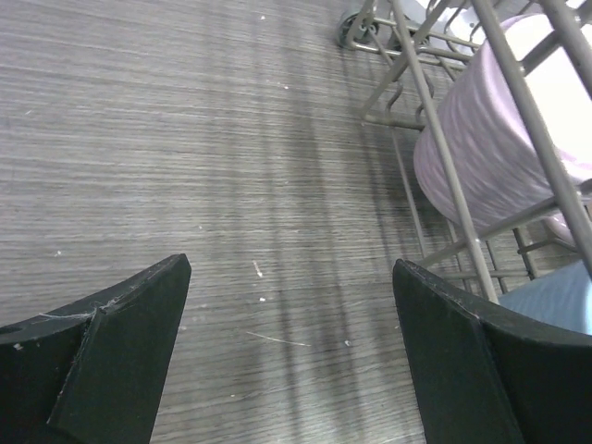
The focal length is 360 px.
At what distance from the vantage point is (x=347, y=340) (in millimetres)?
210

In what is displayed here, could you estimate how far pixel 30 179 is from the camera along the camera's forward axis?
18.6 centimetres

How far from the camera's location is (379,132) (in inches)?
11.38

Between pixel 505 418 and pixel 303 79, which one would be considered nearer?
pixel 505 418

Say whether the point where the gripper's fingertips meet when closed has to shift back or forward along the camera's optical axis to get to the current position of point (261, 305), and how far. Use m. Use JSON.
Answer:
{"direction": "forward", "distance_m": 0.052}

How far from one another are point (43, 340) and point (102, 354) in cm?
2.1

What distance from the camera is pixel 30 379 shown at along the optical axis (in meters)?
0.060

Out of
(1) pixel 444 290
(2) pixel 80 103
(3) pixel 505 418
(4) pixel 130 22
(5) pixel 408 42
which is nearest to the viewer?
(3) pixel 505 418

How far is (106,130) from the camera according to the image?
0.692 feet

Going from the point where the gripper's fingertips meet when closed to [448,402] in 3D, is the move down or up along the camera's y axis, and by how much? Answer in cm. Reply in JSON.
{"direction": "down", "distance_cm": 3.2}

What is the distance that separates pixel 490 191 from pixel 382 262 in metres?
0.081

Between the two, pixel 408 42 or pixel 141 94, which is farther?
pixel 141 94

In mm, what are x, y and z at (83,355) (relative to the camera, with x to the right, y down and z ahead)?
(-45, 28, 75)

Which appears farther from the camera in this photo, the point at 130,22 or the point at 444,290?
the point at 130,22

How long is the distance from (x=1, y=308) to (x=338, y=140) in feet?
0.724

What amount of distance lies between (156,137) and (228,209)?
0.063m

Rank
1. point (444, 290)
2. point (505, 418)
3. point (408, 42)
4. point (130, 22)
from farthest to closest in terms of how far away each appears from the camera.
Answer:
point (130, 22) > point (408, 42) > point (444, 290) > point (505, 418)

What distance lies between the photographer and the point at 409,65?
0.608 ft

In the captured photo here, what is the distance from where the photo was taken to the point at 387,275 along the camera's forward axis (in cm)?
23.8

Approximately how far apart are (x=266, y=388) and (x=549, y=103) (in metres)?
0.191

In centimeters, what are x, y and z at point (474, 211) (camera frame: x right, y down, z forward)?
(10.2, -0.7, 20.7)

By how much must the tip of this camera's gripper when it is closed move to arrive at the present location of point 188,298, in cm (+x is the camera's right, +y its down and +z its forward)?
(-5.5, 2.2, 4.0)

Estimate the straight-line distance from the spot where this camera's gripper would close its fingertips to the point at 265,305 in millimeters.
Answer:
62

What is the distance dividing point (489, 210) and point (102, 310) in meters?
0.193

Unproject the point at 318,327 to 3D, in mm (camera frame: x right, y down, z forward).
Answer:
(13, 60, 207)

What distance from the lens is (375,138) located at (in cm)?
28.5

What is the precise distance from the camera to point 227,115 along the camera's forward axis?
245 millimetres
